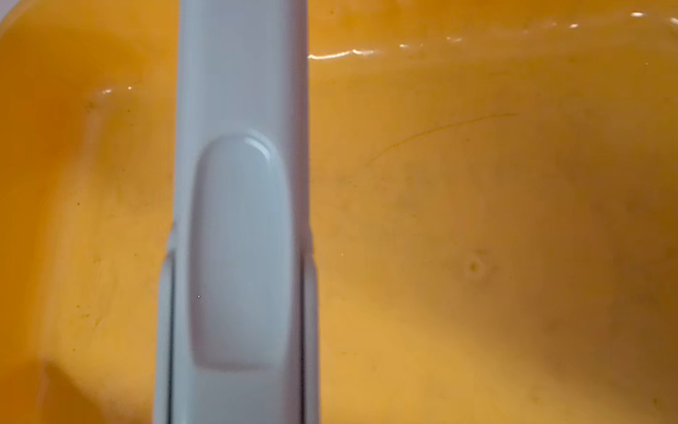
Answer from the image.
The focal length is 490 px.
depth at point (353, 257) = 9.2 inches
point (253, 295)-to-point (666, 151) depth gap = 5.8 inches
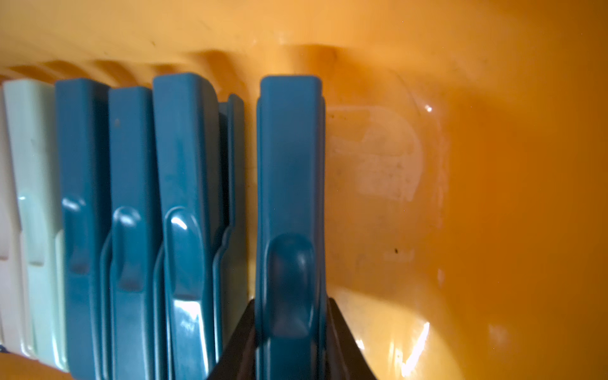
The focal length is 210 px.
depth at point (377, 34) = 2.8 inches
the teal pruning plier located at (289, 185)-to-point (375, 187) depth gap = 1.0 inches
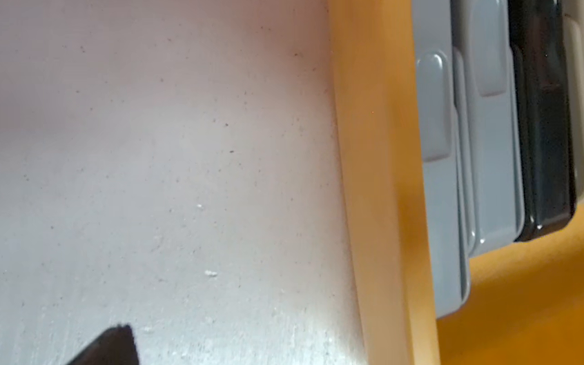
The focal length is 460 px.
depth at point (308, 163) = 6.8 inches
